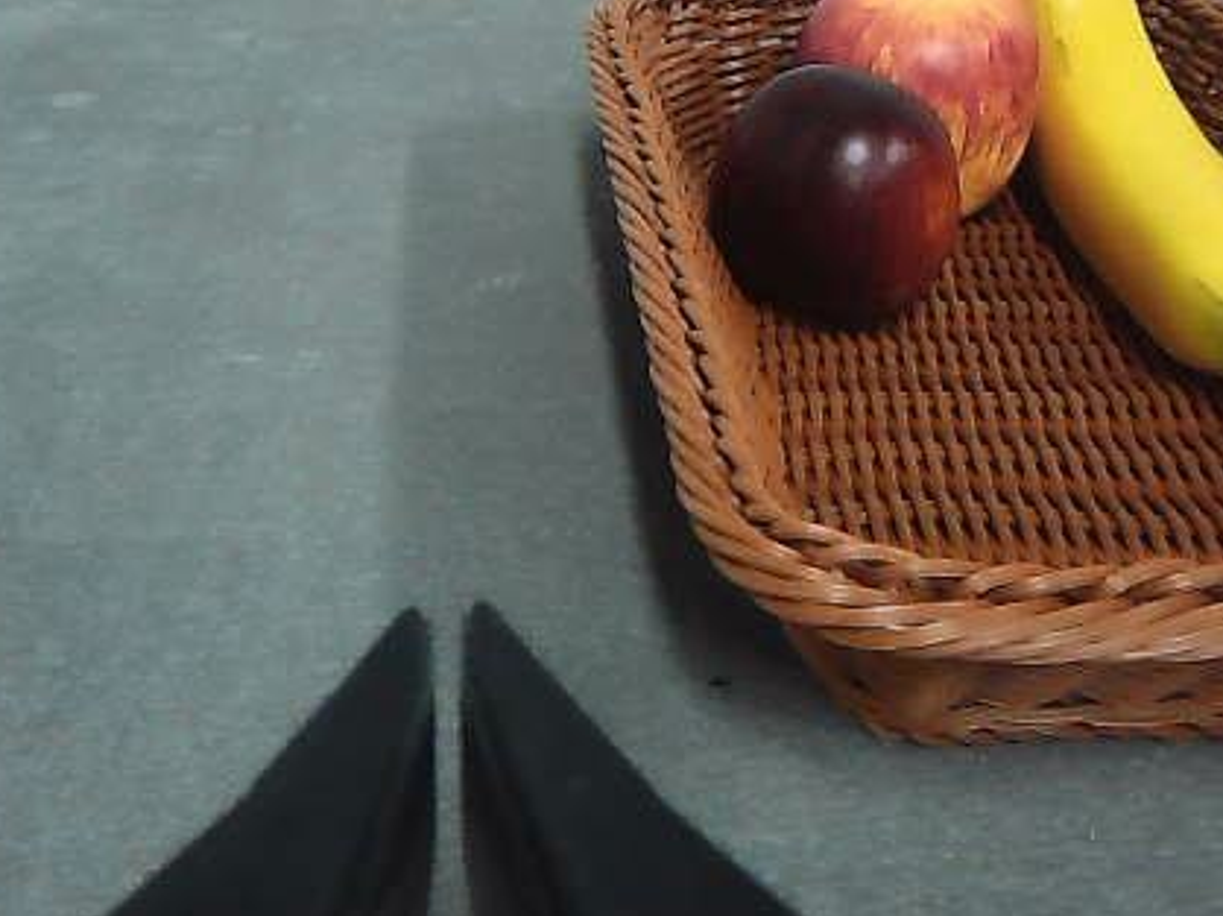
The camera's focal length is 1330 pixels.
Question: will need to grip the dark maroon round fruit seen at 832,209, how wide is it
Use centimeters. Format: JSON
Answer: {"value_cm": 6}

